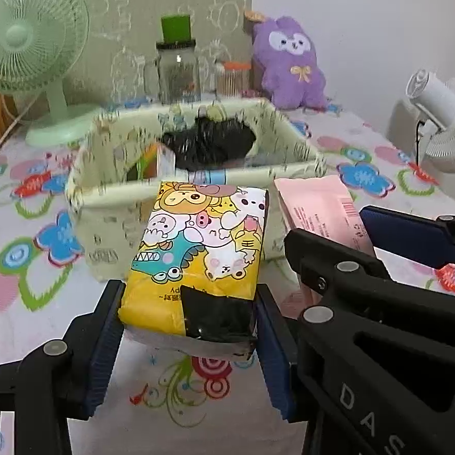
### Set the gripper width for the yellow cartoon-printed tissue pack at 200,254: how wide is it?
4.5cm

